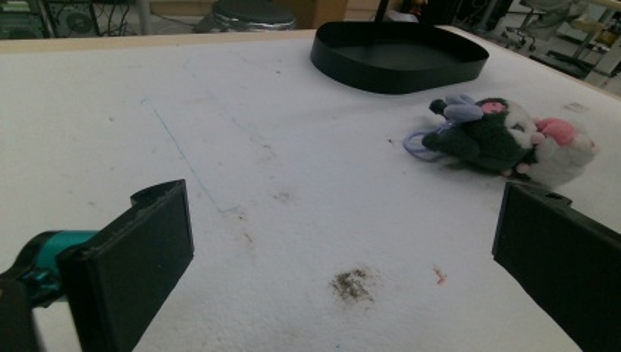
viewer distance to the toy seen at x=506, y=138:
25.2 cm
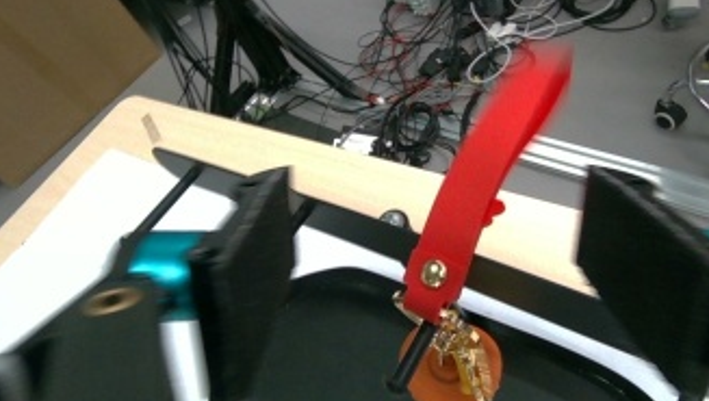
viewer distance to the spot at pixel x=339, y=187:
42.9 cm
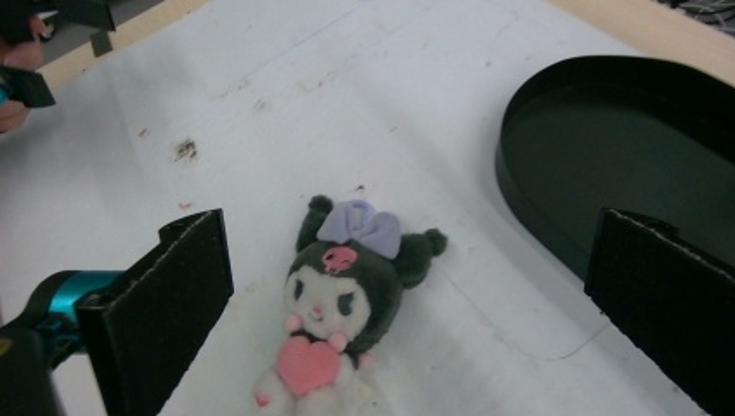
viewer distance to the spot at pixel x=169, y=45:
39.0 cm
